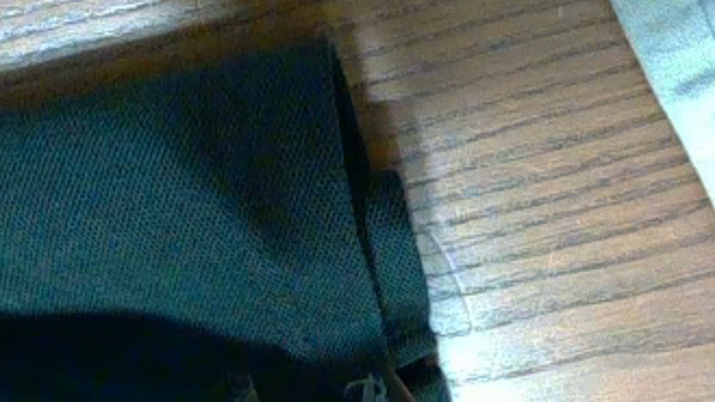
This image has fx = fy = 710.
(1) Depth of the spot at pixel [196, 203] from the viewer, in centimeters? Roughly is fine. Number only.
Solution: 12
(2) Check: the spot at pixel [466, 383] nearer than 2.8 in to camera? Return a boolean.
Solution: false
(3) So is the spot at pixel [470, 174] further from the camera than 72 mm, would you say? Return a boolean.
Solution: true
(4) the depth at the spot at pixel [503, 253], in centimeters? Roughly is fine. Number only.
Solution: 14
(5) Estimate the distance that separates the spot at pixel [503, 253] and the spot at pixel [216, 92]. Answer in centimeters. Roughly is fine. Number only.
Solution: 6
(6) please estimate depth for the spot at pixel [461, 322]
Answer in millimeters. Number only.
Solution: 150
